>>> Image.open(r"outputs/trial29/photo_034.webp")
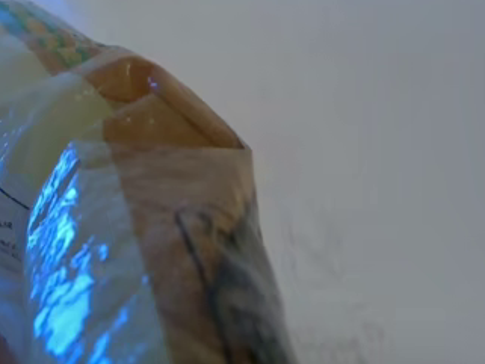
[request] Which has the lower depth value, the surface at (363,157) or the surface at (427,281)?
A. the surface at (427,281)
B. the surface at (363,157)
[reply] B.
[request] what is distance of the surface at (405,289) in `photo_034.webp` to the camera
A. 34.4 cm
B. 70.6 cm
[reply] A.
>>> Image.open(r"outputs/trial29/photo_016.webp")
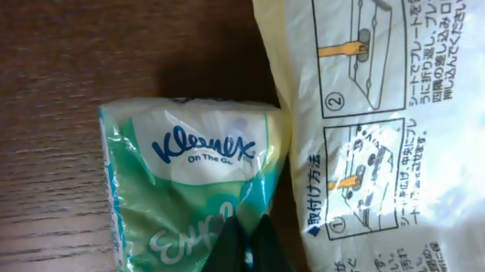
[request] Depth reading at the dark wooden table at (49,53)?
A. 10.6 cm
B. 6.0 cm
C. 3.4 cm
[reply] A.
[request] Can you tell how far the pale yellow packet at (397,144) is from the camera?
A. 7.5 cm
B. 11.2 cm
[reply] A.
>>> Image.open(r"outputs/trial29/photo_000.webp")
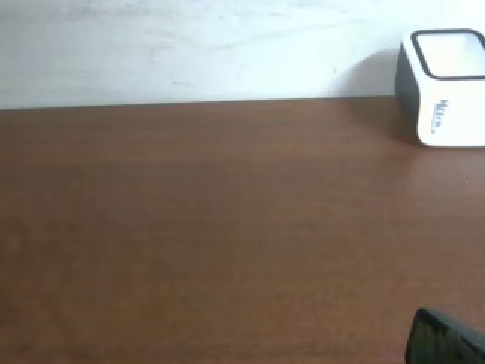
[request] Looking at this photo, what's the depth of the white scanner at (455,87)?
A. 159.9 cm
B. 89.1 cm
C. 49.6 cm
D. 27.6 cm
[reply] C.
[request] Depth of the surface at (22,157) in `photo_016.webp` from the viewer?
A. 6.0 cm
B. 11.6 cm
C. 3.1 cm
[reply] B.
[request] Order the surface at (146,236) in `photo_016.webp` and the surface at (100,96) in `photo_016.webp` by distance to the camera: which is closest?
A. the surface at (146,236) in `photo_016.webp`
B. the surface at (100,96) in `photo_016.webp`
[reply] A.
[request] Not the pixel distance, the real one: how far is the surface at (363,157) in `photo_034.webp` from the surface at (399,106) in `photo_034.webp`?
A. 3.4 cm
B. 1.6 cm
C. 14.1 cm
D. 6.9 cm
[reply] A.
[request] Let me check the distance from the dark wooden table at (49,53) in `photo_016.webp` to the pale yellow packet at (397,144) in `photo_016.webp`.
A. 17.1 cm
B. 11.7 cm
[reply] B.
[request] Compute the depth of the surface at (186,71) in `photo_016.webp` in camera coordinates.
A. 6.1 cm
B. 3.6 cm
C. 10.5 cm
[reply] C.
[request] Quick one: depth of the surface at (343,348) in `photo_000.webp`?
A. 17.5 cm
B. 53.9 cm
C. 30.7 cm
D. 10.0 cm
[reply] C.
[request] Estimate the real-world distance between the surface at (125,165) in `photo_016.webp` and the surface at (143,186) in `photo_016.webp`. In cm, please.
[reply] 0.8 cm
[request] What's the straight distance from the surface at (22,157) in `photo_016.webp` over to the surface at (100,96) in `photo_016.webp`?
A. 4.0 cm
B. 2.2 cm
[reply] A.
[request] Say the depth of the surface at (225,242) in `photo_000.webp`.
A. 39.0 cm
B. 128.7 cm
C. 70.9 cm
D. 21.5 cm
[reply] A.
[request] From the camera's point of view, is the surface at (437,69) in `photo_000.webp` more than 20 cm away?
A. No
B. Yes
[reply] B.
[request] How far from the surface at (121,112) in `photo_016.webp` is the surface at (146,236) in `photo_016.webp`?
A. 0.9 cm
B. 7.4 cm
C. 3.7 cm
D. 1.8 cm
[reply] C.
